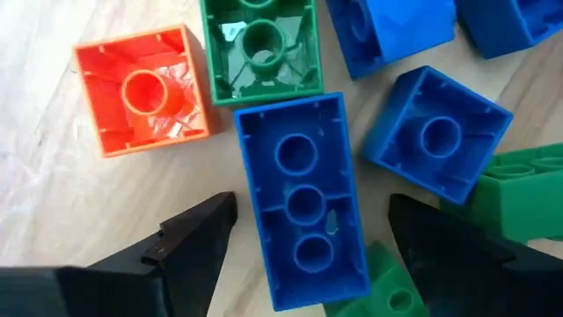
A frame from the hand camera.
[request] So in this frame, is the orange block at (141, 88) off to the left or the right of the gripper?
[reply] left
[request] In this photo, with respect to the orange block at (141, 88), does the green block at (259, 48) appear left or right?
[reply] right
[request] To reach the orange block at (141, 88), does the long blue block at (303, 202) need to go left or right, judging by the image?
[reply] left
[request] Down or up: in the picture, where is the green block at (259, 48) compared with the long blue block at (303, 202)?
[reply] up
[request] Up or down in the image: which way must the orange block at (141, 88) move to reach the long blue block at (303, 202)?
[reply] down
